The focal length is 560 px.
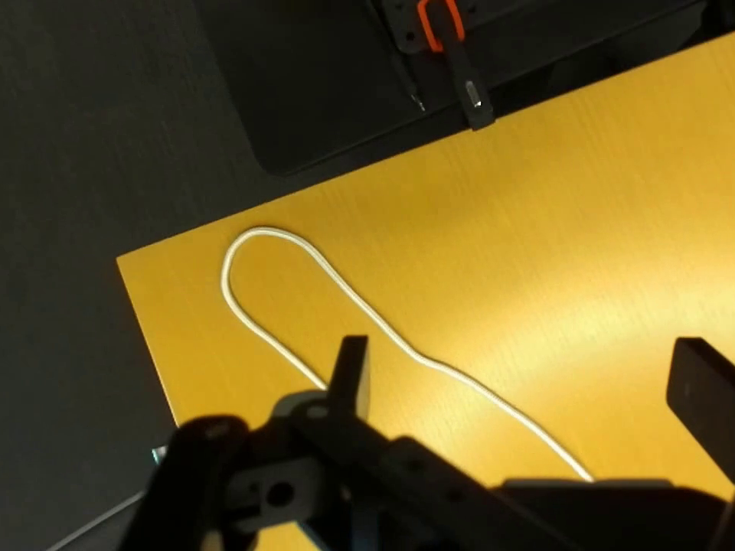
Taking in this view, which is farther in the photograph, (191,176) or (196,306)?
(191,176)

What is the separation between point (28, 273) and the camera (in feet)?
5.09

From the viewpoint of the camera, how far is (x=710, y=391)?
131mm

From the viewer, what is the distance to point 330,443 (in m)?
0.10

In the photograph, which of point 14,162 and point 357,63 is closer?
point 357,63

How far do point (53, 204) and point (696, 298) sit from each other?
5.015 feet

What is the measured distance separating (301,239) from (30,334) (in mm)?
1378

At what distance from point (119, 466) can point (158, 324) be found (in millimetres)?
1224

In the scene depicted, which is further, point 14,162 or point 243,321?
point 14,162

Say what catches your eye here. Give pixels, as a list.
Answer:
- rope [440, 366]

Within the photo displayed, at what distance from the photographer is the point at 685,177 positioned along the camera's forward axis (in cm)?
41.5

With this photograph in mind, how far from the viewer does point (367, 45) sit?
459mm

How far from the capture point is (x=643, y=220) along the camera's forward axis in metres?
0.42

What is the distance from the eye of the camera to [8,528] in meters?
1.66

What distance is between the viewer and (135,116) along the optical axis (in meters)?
1.43

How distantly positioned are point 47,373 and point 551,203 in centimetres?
153.9

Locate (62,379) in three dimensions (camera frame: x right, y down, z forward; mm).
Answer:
(-803, 277, 1565)

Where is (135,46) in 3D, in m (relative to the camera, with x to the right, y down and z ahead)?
(-0.553, -0.552, 1.410)
